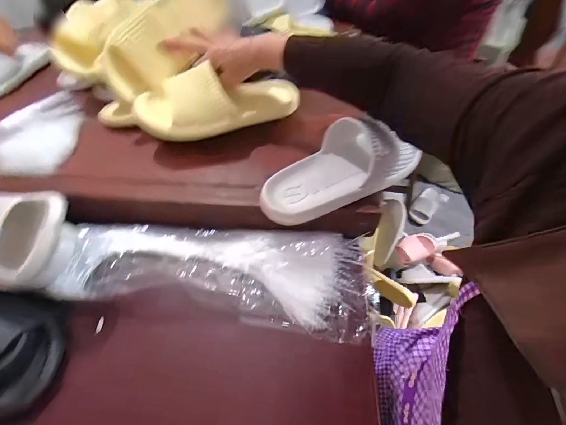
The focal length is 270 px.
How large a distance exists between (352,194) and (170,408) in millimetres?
395

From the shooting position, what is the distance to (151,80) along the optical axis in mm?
457

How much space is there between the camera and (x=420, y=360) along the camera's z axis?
0.441 meters

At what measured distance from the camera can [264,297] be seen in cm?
37.3

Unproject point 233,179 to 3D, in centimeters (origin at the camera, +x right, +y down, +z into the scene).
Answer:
(-8.3, -5.5, 45.0)

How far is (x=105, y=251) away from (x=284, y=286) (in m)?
0.262

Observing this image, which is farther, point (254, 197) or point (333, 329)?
point (254, 197)

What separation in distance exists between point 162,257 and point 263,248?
0.151 meters

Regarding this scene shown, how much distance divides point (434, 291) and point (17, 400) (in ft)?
3.754

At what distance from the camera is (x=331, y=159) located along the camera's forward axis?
0.410 meters

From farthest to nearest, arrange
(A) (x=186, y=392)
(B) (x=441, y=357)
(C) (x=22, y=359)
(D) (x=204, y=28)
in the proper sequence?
(D) (x=204, y=28)
(A) (x=186, y=392)
(C) (x=22, y=359)
(B) (x=441, y=357)

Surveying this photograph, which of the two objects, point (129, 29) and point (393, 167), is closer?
point (393, 167)

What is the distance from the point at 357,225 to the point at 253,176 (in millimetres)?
188

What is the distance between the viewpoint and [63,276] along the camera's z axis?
35.9 centimetres

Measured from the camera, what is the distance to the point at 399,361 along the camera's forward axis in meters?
0.461

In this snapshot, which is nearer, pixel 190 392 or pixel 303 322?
pixel 303 322

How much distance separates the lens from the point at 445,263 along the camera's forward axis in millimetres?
1077

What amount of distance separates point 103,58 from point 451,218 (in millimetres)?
1473

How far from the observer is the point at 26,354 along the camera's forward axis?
32.7cm

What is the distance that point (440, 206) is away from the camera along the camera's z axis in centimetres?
138.3

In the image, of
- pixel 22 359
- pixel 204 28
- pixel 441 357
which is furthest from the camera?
pixel 204 28

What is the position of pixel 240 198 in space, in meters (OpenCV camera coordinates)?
(-0.063, -0.020, 0.396)

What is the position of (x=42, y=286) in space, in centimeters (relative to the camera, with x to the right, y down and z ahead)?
(-30.8, 9.5, 34.6)
